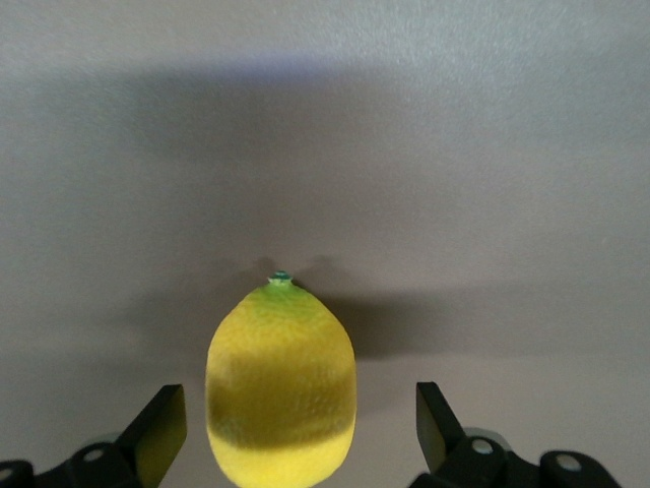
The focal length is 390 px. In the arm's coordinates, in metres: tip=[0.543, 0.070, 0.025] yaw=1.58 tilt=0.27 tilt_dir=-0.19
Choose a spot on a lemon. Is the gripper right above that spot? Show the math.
Lemon: pixel (281, 385)
Going straight down, the gripper lands at: (301, 388)
Offset right in the image: about -0.004 m
Offset up in the image: about 0.024 m
Image right, in the arm's axes = (cos(yaw), sin(yaw)) = (cos(1.58), sin(1.58)) = (-0.009, 1.000)
Image up, in the arm's axes = (-sin(yaw), cos(yaw)) = (-1.000, -0.009)
Move = offset right * image right + offset up * image up = -0.004 * (-0.009, 1.000) + 0.024 * (-1.000, -0.009) = (-0.024, -0.004) m
New position = tip + move = (0.543, 0.070) + (-0.024, -0.004) = (0.519, 0.066) m
Distance to move = sqrt((-0.024)^2 + (-0.004)^2) = 0.024 m
Lined up (within 0.02 m)? 0.024 >= 0.02, so no
